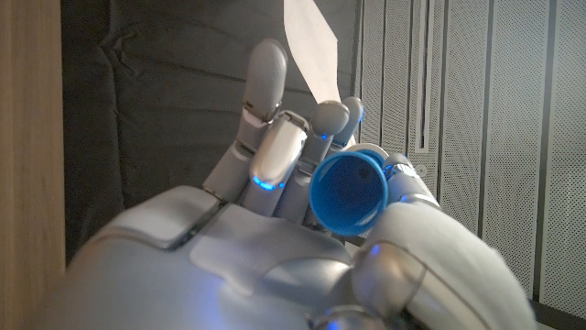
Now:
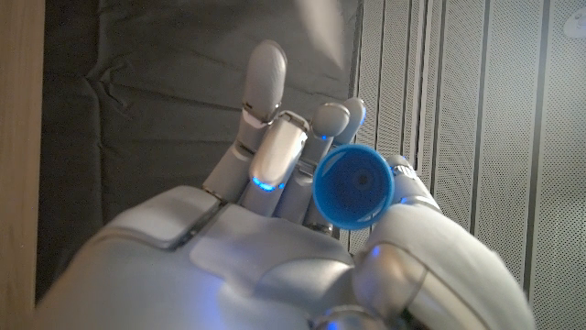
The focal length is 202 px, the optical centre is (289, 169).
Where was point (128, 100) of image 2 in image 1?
[140, 68]
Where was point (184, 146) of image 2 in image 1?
[193, 115]
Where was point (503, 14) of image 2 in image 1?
out of view
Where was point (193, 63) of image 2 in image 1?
[199, 34]
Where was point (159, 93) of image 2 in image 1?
[168, 63]
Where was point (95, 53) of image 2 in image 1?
[108, 22]
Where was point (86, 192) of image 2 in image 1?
[105, 156]
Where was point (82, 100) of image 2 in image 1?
[98, 67]
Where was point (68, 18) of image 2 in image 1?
out of view
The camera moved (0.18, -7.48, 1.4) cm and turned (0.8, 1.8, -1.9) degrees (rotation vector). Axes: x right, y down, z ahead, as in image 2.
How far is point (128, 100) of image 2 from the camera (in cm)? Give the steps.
Same point in image 1: (140, 68)
Lens distortion: small, but non-square pixels can throw off triangulation
Depth ≈ 41.9 cm
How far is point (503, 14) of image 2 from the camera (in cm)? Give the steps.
Same point in image 1: out of view, so can't triangulate
Depth ≈ 73.7 cm
